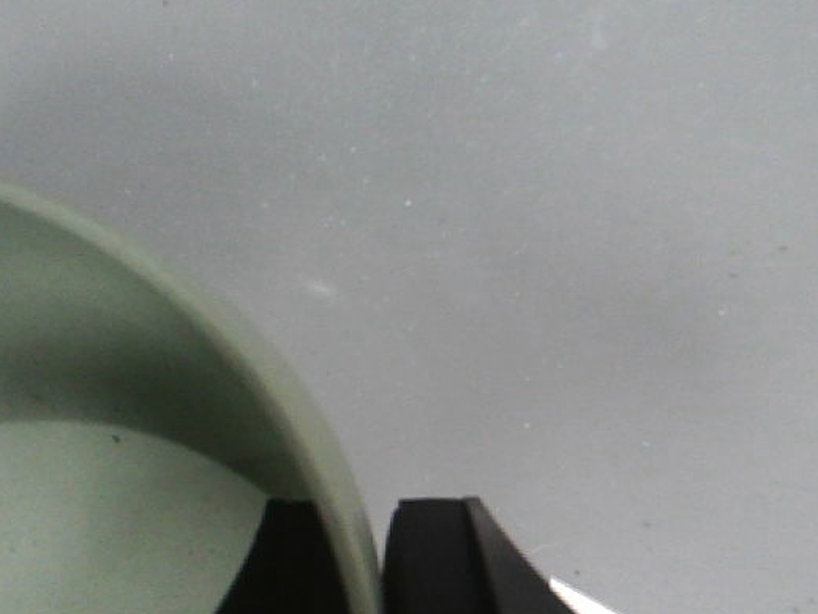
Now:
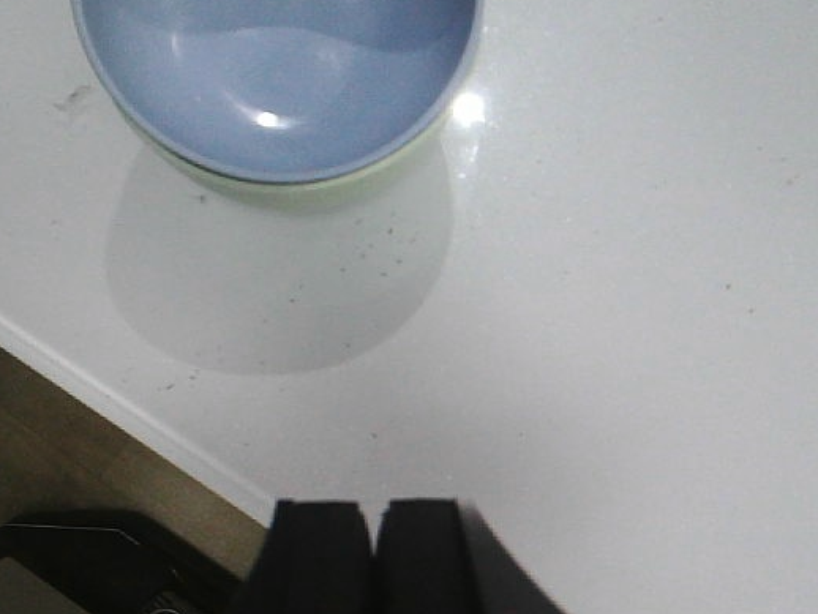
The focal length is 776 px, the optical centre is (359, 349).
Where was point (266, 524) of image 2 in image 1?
out of view
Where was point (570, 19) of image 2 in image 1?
[594, 258]
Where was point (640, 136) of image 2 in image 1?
[741, 487]
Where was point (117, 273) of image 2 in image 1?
out of view
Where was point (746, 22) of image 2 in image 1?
out of view
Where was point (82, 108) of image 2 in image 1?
out of view
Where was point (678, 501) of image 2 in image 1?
out of view
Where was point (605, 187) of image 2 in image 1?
[685, 592]
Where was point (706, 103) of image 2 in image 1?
out of view
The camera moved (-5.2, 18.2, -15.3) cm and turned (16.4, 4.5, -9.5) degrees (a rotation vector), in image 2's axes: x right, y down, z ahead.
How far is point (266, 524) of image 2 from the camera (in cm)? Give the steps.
Same point in image 1: out of view, so can't triangulate
Depth ≈ 28.2 cm
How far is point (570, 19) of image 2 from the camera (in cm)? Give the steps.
Same point in image 1: (594, 258)
Lens distortion: small
Without the rotation = (594, 258) rotated by (-16.4, -4.5, 9.5) degrees = (525, 516)
Disparity in y = 516 - 19 = 497 px
Pixels from centre = 516 - 349 = 167 px
Depth = (focal length · move down - pixels from centre · move ahead) / disparity = (776 · 18.2 - 167 · (-15.3)) / 497 = (14123.2 - (-2555.1)) / 497 = 16678.3 / 497 = 33.6 cm
